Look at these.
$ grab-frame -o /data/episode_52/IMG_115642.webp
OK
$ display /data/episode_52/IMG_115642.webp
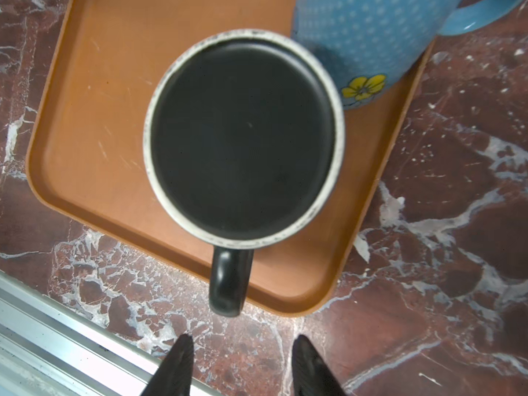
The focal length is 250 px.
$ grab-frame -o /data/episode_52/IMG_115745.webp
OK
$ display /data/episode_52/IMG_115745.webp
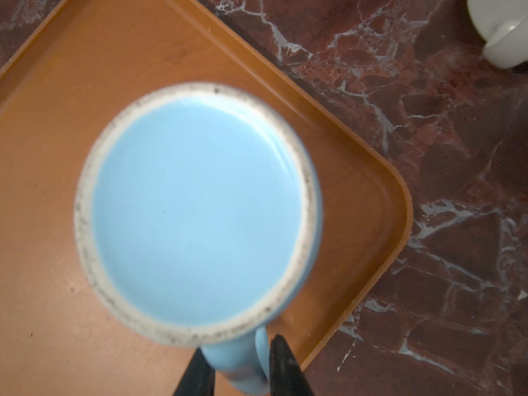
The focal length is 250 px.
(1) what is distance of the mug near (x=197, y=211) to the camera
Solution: 5.8 centimetres.
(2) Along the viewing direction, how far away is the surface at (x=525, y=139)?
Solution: 17.2 centimetres.
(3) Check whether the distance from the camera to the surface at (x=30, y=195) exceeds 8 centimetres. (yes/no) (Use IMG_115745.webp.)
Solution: Yes.
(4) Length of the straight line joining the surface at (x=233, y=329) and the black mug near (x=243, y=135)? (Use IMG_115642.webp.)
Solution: 15.9 centimetres.
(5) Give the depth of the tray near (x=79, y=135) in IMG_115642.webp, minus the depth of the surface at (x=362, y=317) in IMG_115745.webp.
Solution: 4.2 centimetres.
